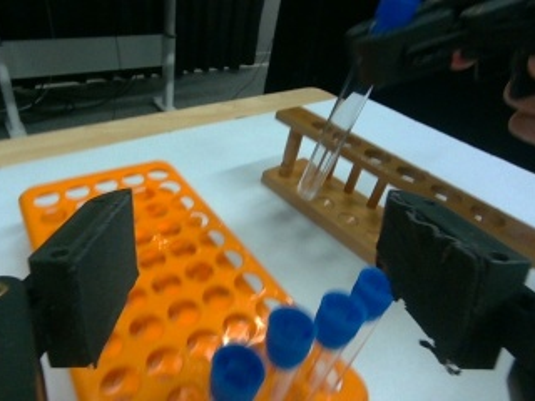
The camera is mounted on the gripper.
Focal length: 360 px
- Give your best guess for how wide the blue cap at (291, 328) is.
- 15 millimeters
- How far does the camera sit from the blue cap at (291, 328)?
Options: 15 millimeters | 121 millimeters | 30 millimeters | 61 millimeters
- 121 millimeters
